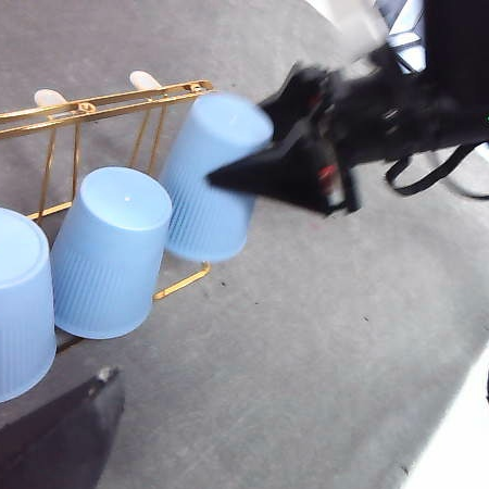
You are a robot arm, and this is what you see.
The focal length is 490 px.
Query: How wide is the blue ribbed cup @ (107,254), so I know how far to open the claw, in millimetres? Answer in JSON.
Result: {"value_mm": 70}
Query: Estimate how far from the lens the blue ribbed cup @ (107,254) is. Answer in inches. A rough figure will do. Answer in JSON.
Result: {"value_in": 12}
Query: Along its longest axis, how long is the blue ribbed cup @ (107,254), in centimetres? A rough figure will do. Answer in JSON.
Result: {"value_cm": 13}
